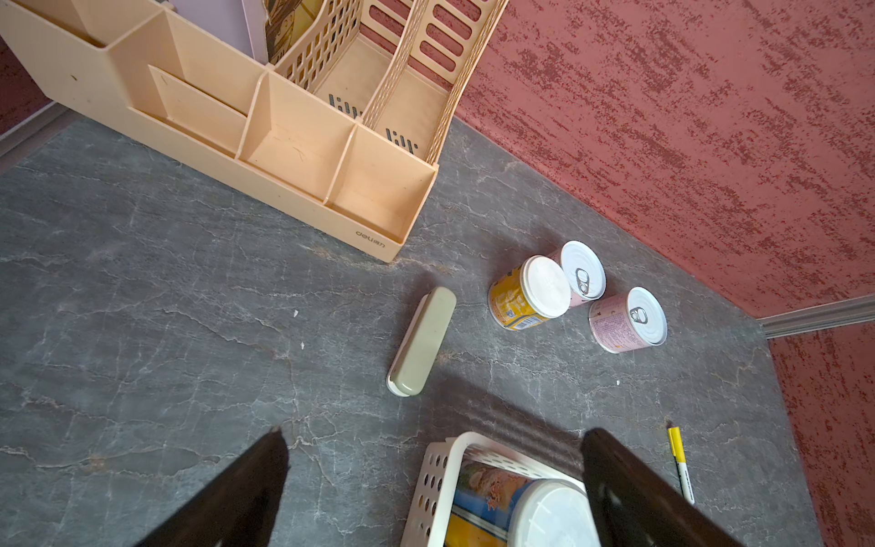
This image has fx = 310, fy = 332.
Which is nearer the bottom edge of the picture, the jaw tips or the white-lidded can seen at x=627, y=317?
the jaw tips
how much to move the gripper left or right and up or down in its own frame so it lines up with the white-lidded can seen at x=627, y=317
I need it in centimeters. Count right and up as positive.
25.2, -14.3
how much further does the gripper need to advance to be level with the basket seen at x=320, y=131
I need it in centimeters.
25.4
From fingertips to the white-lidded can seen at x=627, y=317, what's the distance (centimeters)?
39.5
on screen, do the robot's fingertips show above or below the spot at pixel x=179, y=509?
above
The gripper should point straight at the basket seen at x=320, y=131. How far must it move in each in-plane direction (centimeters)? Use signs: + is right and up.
-10.8, 6.7
